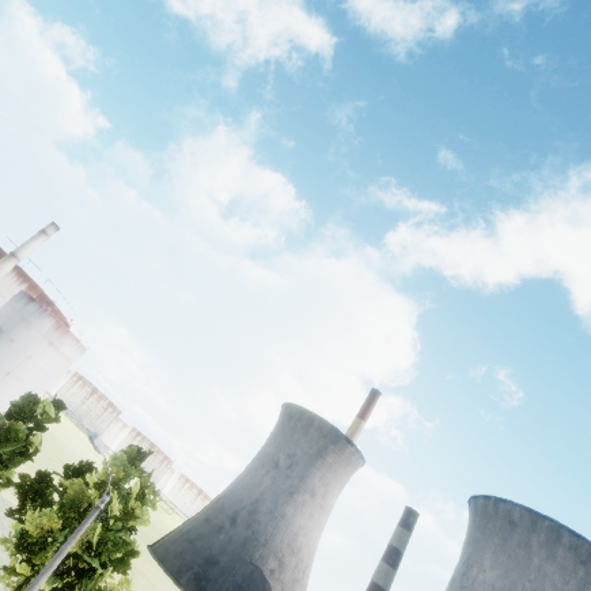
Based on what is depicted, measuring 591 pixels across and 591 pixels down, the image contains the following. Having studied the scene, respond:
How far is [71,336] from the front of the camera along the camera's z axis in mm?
59008

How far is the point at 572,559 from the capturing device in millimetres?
76665

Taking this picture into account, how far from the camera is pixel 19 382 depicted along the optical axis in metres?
55.0

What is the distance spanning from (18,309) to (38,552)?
4731cm

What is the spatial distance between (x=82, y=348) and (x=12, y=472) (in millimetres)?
36453

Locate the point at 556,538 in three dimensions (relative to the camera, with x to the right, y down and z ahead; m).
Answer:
(40.56, 37.67, 77.91)

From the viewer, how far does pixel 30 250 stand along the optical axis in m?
53.9

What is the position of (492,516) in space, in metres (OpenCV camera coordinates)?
(33.53, 37.73, 84.25)

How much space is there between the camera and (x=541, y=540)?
257 ft

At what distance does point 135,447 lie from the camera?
2235 cm

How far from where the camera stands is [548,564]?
251 ft

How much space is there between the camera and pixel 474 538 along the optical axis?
279 feet

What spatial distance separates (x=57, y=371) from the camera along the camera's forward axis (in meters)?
59.6

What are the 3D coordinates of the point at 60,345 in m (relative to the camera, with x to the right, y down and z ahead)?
(-32.75, 6.58, 58.13)
